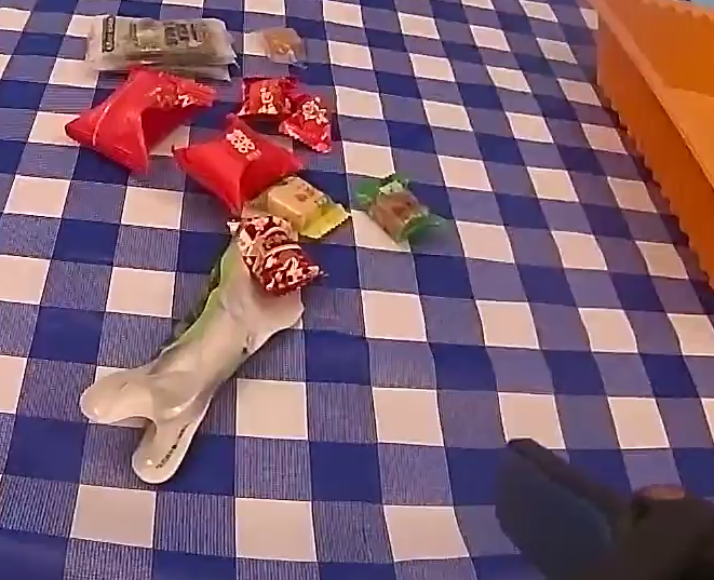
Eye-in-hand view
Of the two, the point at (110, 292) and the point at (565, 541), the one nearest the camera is the point at (565, 541).
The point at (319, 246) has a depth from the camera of 38.0cm.
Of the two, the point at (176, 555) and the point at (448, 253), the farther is the point at (448, 253).
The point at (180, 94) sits 40.0cm from the camera.
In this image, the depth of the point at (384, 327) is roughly 35.6cm.
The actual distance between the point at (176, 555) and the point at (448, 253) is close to 20.6cm.
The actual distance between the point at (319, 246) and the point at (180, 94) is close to 11.0cm.
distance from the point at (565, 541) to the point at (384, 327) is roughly 24.4cm
